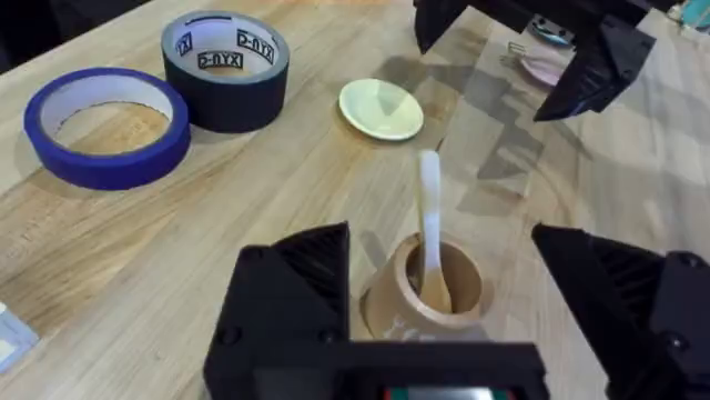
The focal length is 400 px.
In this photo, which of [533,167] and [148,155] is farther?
[533,167]

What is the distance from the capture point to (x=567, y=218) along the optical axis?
1.159 ft

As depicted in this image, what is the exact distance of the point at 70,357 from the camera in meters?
0.203

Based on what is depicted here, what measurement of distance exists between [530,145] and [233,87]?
0.955ft

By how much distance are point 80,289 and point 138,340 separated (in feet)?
0.148

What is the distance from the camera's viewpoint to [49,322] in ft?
0.689

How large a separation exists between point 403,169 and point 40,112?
0.258 m

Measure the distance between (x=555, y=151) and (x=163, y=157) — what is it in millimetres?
360

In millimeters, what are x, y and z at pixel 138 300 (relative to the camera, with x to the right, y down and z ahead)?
(-120, 54, 227)

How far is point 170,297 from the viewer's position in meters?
0.233

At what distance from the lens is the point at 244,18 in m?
0.333

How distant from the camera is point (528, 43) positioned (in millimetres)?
543

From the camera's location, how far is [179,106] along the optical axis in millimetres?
287

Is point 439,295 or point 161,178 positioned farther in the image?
point 161,178

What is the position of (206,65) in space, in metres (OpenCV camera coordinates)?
(-0.126, -0.121, 0.352)

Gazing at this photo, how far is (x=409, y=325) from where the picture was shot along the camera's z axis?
0.214m

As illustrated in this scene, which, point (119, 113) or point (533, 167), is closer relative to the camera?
point (119, 113)

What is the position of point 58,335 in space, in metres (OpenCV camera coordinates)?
(-0.151, 0.067, 0.208)

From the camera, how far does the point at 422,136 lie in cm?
37.3

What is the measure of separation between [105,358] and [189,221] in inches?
3.56

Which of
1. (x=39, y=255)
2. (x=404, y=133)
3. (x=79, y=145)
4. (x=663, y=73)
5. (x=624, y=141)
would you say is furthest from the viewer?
(x=663, y=73)

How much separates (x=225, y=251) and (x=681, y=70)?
2.377ft

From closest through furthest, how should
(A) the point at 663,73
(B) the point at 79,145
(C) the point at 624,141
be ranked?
(B) the point at 79,145 → (C) the point at 624,141 → (A) the point at 663,73
